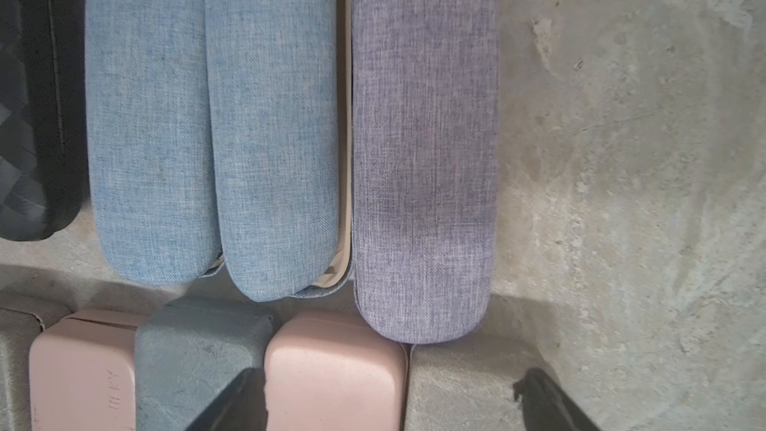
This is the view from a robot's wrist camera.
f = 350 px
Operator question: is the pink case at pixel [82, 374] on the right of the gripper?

no

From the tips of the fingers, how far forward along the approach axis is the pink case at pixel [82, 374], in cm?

5.8 cm

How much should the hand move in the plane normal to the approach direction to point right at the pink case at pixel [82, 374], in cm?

left by 16.4 cm, down by 7.9 cm

